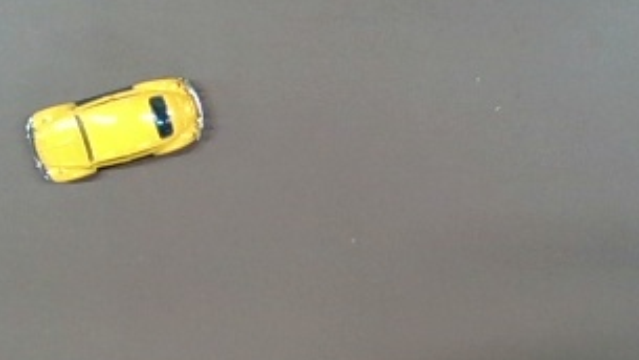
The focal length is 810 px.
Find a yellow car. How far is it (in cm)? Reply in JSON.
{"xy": [143, 120], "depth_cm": 49.8}
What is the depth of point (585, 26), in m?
0.52
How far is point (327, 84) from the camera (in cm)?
52.6
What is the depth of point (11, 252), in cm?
55.1
